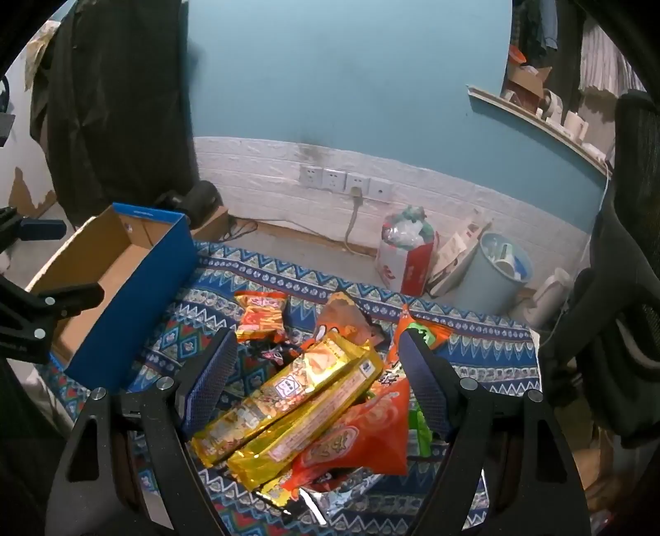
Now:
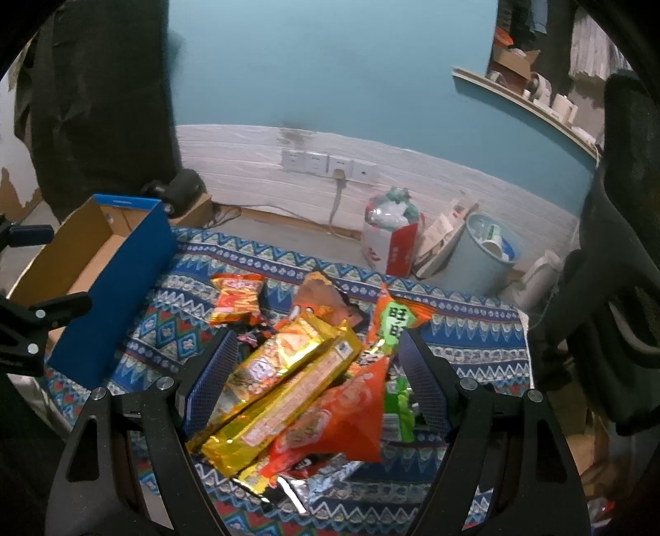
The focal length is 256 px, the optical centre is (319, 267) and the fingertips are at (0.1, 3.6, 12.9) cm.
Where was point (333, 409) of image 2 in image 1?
[361, 426]
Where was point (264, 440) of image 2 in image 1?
[289, 455]
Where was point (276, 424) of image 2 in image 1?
[301, 440]
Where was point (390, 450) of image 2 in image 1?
[406, 464]
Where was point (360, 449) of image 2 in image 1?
[387, 464]
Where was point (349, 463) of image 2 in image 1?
[369, 476]
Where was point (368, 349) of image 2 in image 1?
[390, 368]
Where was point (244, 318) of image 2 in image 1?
[269, 335]
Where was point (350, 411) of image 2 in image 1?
[377, 428]
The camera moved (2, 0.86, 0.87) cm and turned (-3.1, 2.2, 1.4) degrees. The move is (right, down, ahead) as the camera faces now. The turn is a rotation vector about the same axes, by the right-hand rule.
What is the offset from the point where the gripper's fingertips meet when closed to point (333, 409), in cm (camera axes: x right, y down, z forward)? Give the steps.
Same point in image 1: (361, 426)
Lens distortion: too large to triangulate
Estimated depth ~ 18.3 cm
Right of the camera ~ 1.2 cm
Down from the camera ~ 11.4 cm
Offset = (right, down, depth) - fingertips = (1.2, 11.4, 18.3) - (0.1, 3.6, 12.9) = (1.1, 7.8, 5.4) cm
Between the fingers? no
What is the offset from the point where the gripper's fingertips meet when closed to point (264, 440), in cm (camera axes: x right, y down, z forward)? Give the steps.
Same point in image 1: (289, 455)
Lens distortion: too large to triangulate
Estimated depth ~ 19.7 cm
Right of the camera ~ -5.2 cm
Down from the camera ~ 16.4 cm
Offset = (right, down, depth) - fingertips = (-5.2, 16.4, 19.7) - (0.1, 3.6, 12.9) = (-5.3, 12.8, 6.8) cm
Between the fingers? no
